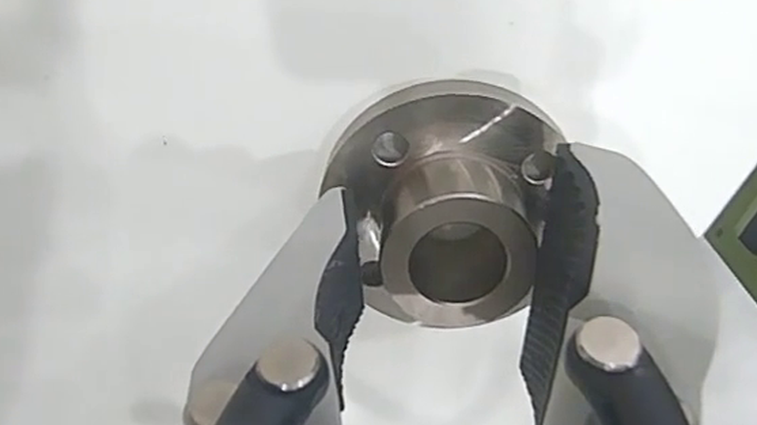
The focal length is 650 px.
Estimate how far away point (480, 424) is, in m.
0.174
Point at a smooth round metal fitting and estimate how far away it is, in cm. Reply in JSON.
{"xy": [443, 171], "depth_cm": 11.2}
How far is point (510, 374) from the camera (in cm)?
16.5
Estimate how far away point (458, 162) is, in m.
0.119
